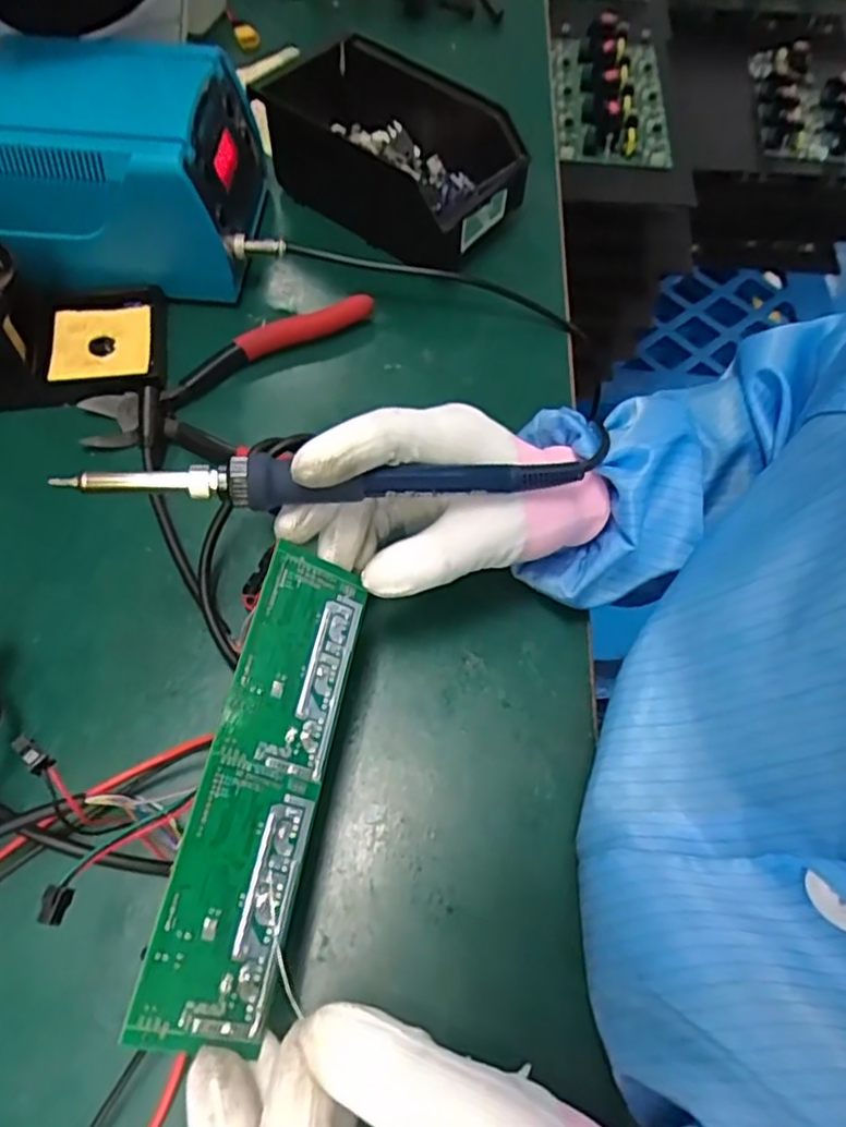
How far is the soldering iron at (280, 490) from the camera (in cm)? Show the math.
Edges: (50, 480), (577, 480)
Physical span across the view ≈ 21.0 cm
Span in the image = 577 - 50 = 527 px
Focal length ≈ 710 px
Distance = focal length * physical span / span in the image = 710 * 21.0 / 527 = 28.3 cm
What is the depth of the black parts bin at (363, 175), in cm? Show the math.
Edges: (269, 81), (508, 212)
Physical span across the view ≈ 18.2 cm
Span in the image = sqrt((508 - 269)^2 + (212 - 81)^2) = 273 px
Distance = focal length * physical span / span in the image = 710 * 18.2 / 273 = 47.3 cm
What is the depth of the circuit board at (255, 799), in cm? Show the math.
Edges: (338, 568), (186, 1052)
Physical span across the view ≈ 18.5 cm
Span in the image = sqrt((338 - 186)^2 + (1052 - 568)^2) = 507 px
Distance = focal length * physical span / span in the image = 710 * 18.5 / 507 = 25.9 cm
